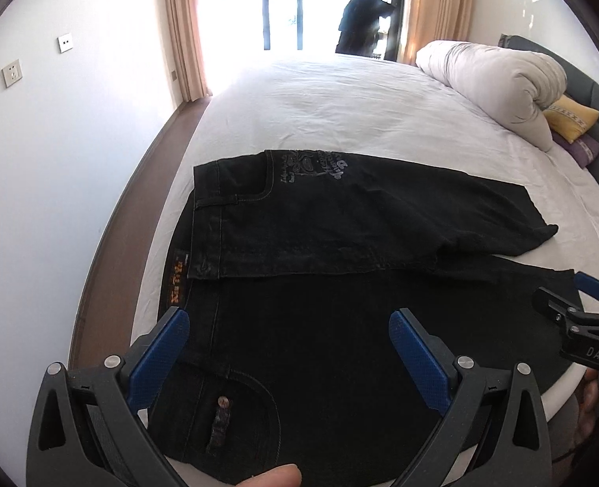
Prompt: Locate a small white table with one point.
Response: I can't see the small white table here.

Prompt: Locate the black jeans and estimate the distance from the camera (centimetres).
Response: (335, 301), 25.9 cm

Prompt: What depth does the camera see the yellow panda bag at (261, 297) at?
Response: This image doesn't seem to have a yellow panda bag in it.

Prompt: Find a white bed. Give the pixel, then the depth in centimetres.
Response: (356, 104), 55.6 cm

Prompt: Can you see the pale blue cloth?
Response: no

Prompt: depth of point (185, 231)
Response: The range from the camera to point (185, 231) is 30.3 cm.

